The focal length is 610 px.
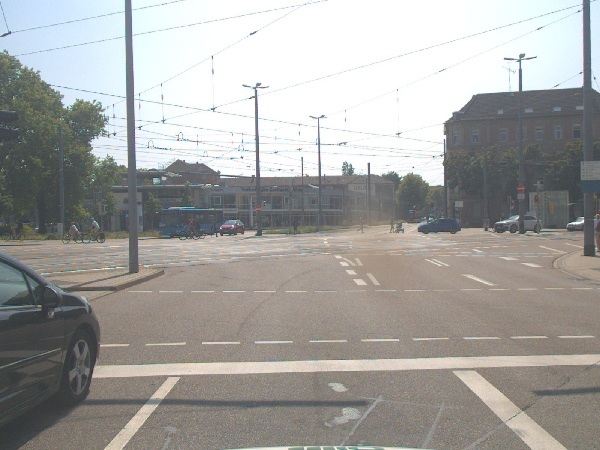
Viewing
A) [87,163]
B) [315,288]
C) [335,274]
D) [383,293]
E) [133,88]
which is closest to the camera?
[383,293]

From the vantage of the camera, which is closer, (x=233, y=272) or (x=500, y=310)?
(x=500, y=310)

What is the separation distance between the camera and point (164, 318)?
956 centimetres

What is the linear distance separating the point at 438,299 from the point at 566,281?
5815 mm

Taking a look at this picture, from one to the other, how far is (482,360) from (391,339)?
145cm

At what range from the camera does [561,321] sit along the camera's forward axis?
374 inches

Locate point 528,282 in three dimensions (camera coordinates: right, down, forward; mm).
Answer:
(5946, 1423, 15707)

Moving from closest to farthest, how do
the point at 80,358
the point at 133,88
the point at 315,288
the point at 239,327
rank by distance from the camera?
1. the point at 80,358
2. the point at 239,327
3. the point at 315,288
4. the point at 133,88

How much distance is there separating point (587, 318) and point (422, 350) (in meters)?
3.91

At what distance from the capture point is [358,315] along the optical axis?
33.0 ft

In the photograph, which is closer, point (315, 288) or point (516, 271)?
point (315, 288)

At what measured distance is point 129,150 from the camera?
1666 centimetres

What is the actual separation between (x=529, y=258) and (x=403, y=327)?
16.9m

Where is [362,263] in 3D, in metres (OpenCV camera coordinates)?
(2.29, 1.32, 21.99)

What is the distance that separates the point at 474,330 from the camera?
336 inches

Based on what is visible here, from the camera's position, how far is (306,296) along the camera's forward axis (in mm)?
12784

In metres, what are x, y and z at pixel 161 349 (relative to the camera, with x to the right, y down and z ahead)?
(-1.67, 1.43, 7.32)

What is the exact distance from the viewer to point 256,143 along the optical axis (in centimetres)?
5812

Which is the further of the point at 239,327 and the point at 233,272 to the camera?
the point at 233,272

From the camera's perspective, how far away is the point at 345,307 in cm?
1102

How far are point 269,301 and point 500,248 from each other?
855 inches

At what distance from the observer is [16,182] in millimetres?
66697

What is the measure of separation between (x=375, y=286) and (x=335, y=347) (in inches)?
299
